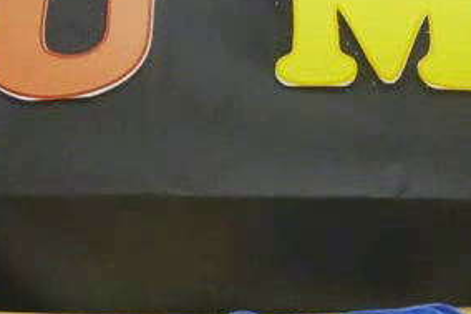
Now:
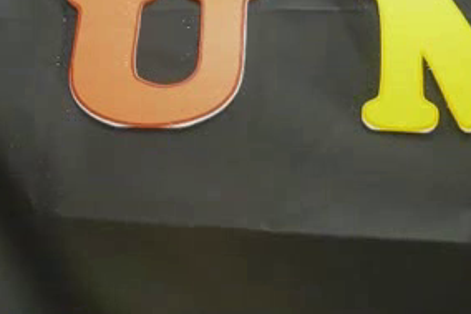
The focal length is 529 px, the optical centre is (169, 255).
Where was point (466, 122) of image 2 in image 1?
[387, 73]
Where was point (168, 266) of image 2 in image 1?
[86, 238]
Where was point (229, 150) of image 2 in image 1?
[142, 116]
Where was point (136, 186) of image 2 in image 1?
[50, 160]
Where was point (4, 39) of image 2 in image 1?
out of view
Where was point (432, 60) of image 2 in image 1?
[347, 13]
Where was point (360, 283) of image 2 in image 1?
[283, 245]
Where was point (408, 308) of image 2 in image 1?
[337, 269]
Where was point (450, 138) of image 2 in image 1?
[370, 90]
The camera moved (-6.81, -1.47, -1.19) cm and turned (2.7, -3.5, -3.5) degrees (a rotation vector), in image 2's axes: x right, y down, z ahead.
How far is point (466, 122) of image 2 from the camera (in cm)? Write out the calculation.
In image 1: (387, 73)
Lens distortion: too large to triangulate
Estimated depth ≈ 63.3 cm
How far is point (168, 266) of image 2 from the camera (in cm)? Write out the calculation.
In image 1: (86, 238)
Lens distortion: small
With the camera's turn undone = (86, 238) rotated by (-2.7, 3.5, 3.5) degrees = (119, 259)
Shift in x = 119 - 168 = -49 px
Pixels from centre = 119 - 169 = -50 px
Depth = (focal length * move right - pixels from centre * move ahead) / shift = (529 * (-6.81) - (-50) * (-1.19)) / (-49) = (-3602.49 - 59.5) / (-49) = -3661.99 / (-49) = 74.7 cm
